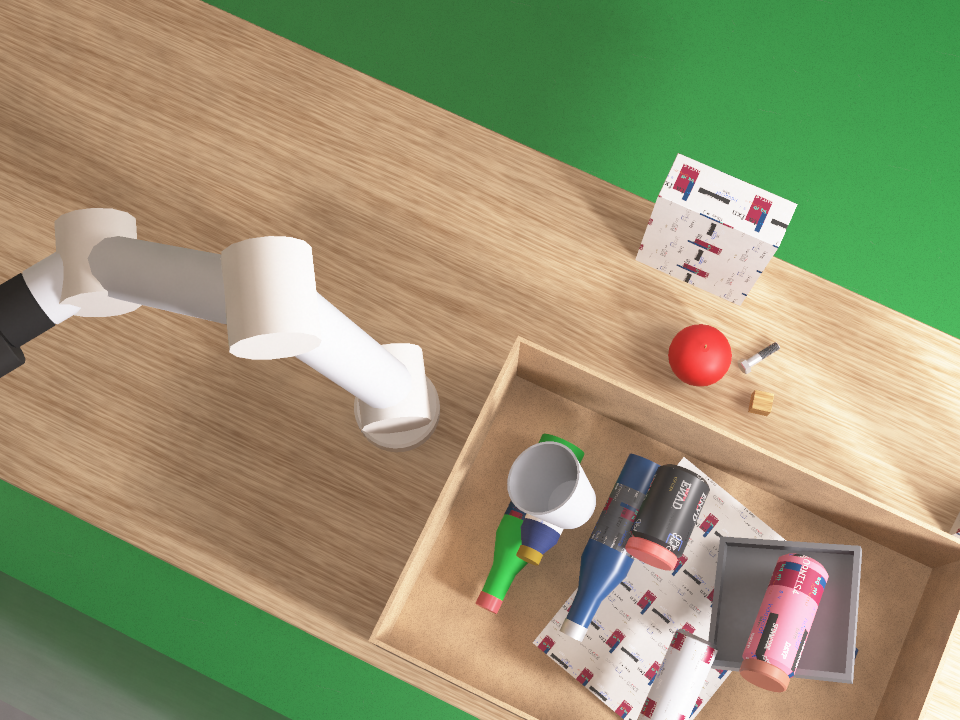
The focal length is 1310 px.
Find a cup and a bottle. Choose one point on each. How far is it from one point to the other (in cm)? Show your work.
Cup: pixel (551, 485), depth ≈ 158.7 cm
Bottle: pixel (609, 545), depth ≈ 156.9 cm
Gap in the image plane ≈ 9.8 cm
Depth gap = 158.7 - 156.9 = 1.8 cm
Distance = √(gap in the image plane² + depth gap²) = √(9.8² + 1.8²) = 10.0 cm
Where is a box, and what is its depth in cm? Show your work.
Position in the image: (713, 229)
Opposite edges: (655, 205), (772, 256)
Apparent size = √((772 - 655)² + (256 - 205)²) = 128 px
True size ≈ 15.4 cm
Distance = focal length · true size / apparent size = 1310 · 15.4 / 128 = 157.6 cm
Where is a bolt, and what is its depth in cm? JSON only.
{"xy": [757, 358], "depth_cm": 173.8}
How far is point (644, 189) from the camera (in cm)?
281.3
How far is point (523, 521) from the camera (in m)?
1.605
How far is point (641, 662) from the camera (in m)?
1.614
